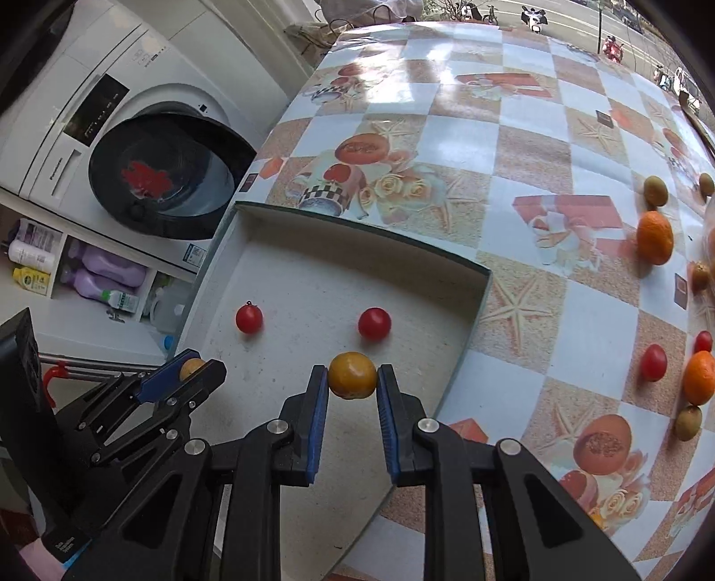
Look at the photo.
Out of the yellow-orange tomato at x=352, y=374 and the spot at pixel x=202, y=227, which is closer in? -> Between the yellow-orange tomato at x=352, y=374 and the spot at pixel x=202, y=227, the lens is nearest to the yellow-orange tomato at x=352, y=374.
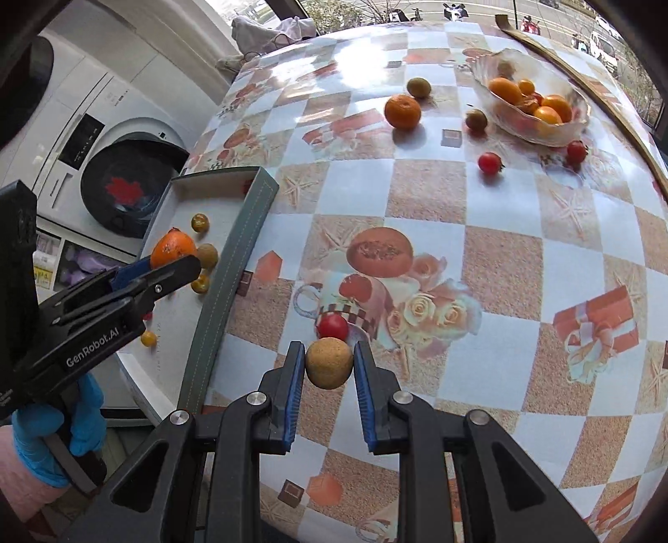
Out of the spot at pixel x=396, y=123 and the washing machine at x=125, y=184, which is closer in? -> Between the spot at pixel x=396, y=123 and the washing machine at x=125, y=184, the lens is nearest to the spot at pixel x=396, y=123.
